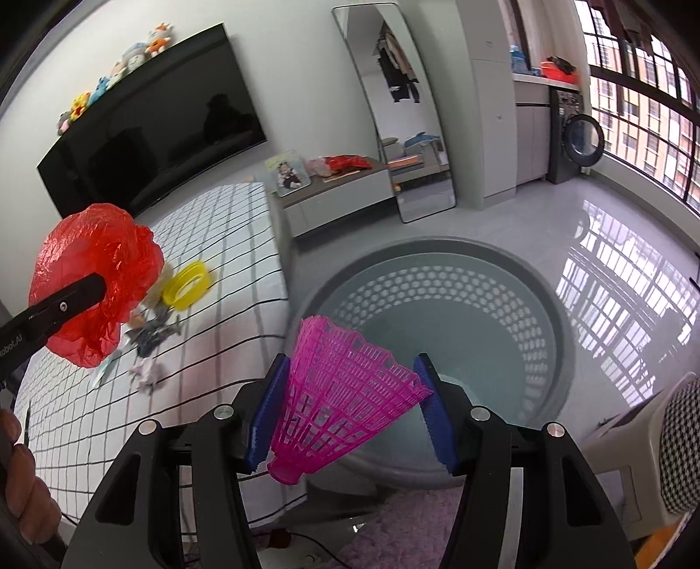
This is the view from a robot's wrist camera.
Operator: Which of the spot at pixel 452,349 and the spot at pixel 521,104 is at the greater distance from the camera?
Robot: The spot at pixel 521,104.
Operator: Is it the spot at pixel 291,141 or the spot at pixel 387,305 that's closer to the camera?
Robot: The spot at pixel 387,305.
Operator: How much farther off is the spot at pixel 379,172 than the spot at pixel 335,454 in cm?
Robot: About 127.4 cm.
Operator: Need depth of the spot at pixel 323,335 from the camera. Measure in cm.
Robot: About 10.6 cm.
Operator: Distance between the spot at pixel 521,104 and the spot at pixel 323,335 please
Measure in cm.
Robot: About 199.5 cm.
